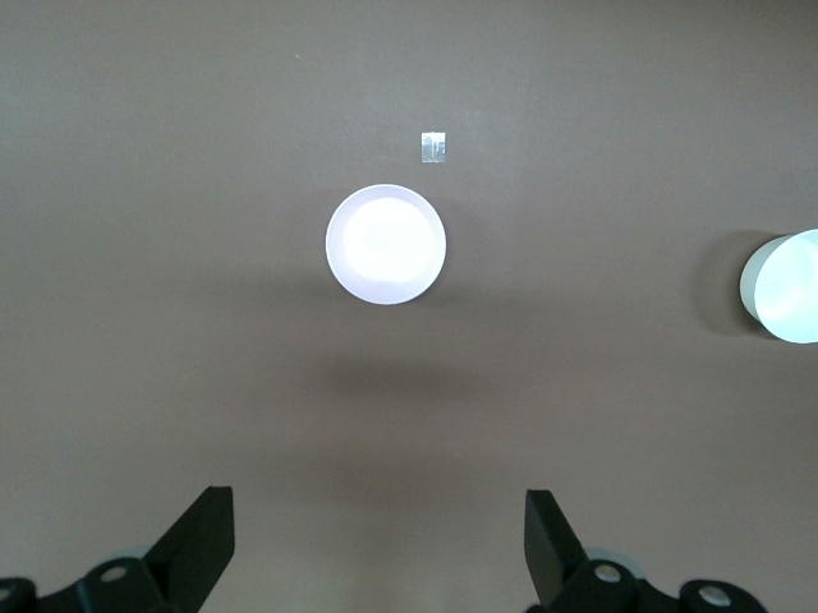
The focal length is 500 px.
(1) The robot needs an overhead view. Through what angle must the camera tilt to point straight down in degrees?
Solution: 13
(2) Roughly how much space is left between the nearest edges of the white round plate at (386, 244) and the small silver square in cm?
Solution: 3
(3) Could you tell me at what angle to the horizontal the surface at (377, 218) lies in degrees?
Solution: 3
